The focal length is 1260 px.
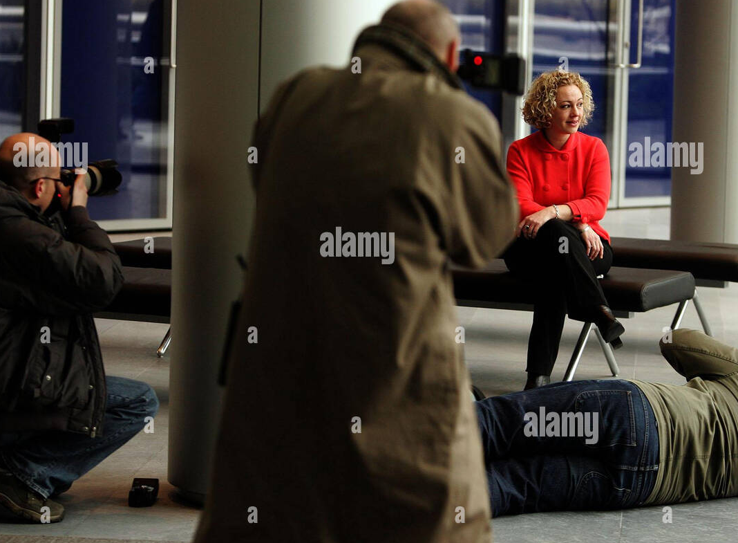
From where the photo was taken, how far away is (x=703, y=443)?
3.78 m

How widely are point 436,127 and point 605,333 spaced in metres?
3.26

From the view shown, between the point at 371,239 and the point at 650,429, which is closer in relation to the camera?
the point at 371,239

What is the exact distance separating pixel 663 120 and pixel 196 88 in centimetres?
1163

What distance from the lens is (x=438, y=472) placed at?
7.01 feet

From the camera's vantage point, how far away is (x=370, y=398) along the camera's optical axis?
82.9 inches

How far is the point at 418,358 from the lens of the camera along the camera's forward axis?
6.91 feet

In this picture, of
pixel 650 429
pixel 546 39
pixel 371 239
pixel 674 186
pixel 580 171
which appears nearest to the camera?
pixel 371 239

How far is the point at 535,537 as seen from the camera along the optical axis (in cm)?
364

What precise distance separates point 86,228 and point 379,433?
181 cm

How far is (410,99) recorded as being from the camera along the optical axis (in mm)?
2055

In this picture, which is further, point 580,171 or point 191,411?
point 580,171

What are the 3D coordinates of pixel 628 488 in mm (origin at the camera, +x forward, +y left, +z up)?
(3774, -779, -649)

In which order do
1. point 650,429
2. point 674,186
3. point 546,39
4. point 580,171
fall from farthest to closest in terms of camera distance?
1. point 546,39
2. point 674,186
3. point 580,171
4. point 650,429

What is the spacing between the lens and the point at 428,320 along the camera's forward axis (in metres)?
2.11

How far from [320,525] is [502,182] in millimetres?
665

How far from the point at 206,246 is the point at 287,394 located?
1.64 metres

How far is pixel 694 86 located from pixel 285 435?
8.18m

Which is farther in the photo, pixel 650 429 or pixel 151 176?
pixel 151 176

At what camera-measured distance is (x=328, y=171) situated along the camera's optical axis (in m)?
2.08

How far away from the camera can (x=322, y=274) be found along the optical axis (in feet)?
6.91

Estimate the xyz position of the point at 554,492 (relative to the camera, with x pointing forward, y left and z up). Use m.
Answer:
(3.79, -0.56, -0.67)

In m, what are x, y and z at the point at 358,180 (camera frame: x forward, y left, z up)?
(2.06, 0.02, 0.15)
